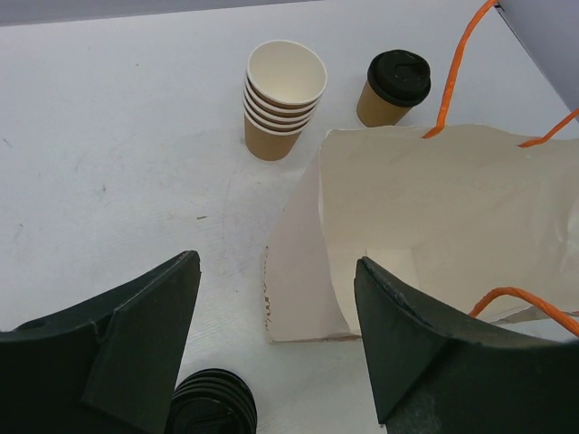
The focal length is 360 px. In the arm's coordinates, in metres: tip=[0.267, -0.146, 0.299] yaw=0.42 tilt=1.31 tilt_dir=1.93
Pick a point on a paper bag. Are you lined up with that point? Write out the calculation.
Paper bag: pixel (465, 212)
Where the gripper would land if lowered vertically: (233, 335)
Offset right in the picture ~ 0.211 m
Offset up in the picture ~ 0.106 m
Picture right, in the arm's axes = (cos(yaw), sin(yaw)) = (cos(0.42), sin(0.42)) = (0.913, 0.408)
Picture up, in the arm's axes = (-sin(yaw), cos(yaw)) = (-0.408, 0.913)
Move = offset right * picture right + offset up * picture up = 0.211 * (0.913, 0.408) + 0.106 * (-0.408, 0.913) = (0.149, 0.183) m
Goal = tip + move = (0.267, -0.146) + (0.149, 0.183) = (0.416, 0.037) m
Length of the move = sqrt(0.149**2 + 0.183**2) = 0.236 m
Lined up (within 0.02 m)? 0.236 >= 0.02, so no
